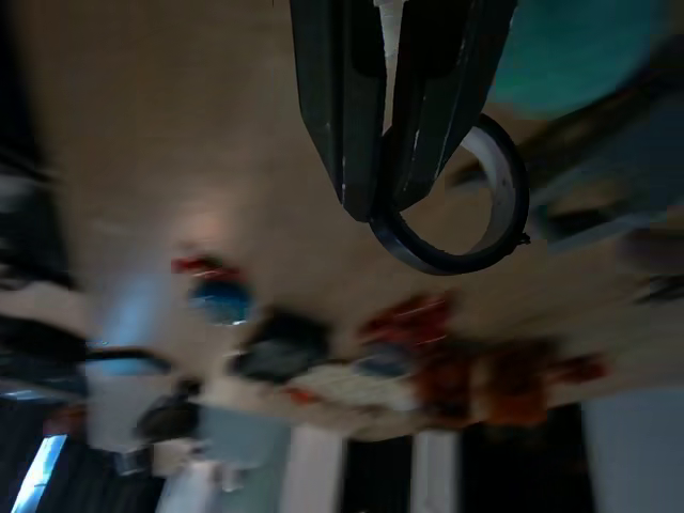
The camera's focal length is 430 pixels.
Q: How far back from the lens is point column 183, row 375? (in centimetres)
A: 84.2 centimetres
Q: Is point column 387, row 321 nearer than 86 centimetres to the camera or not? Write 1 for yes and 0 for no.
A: 1
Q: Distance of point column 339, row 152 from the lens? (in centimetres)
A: 7.6 centimetres
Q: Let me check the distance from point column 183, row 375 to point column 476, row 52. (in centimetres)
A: 88.6 centimetres
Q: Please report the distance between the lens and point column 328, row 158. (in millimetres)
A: 80 millimetres
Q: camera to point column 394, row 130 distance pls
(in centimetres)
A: 8.3 centimetres
